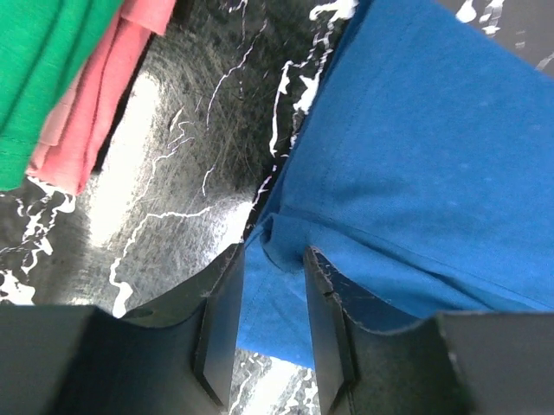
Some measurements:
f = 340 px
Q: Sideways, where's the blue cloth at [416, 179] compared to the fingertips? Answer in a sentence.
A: The horizontal offset in the image from the tool tip to the blue cloth at [416, 179] is 7.6 centimetres right.
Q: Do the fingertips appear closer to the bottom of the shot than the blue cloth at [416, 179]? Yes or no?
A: Yes.
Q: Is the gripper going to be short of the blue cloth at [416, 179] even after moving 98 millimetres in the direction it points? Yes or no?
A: no
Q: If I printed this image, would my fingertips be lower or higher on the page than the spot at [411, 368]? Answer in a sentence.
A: In the image, the fingertips appear higher than the spot at [411, 368].
